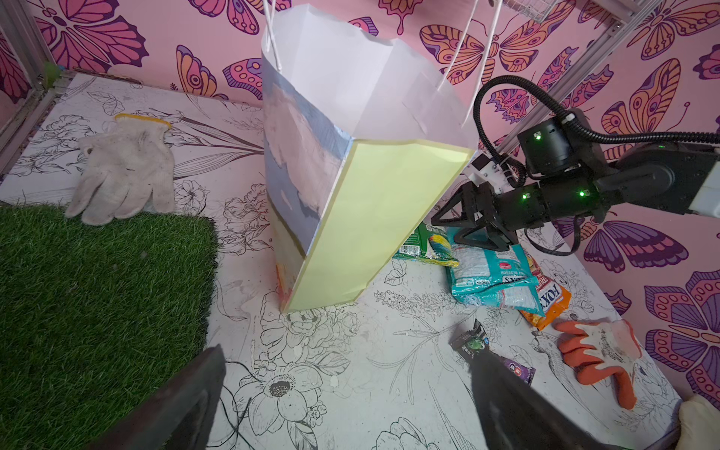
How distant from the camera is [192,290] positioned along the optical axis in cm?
31.1

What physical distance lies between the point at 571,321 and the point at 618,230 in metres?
0.33

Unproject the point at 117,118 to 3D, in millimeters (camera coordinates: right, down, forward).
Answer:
(-376, -156, 416)

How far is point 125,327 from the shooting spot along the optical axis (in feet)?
0.88

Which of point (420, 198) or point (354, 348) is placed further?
point (354, 348)

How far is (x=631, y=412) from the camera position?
44.4 centimetres

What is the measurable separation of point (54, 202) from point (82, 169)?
0.192ft

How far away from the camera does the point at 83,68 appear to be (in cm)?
47.6

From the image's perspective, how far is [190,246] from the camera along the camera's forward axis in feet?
1.11

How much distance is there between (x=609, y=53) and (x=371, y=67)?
0.80m

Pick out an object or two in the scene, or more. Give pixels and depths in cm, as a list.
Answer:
- paper bag (362, 195): 20.4 cm

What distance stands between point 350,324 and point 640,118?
2.739 feet

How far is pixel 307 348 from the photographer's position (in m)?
0.33

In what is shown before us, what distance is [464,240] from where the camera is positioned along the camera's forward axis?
0.44m

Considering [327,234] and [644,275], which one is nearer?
[327,234]

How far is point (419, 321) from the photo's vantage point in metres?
0.40

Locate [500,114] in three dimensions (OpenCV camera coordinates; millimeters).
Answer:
(492, -312, 800)

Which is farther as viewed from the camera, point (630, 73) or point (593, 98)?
point (593, 98)
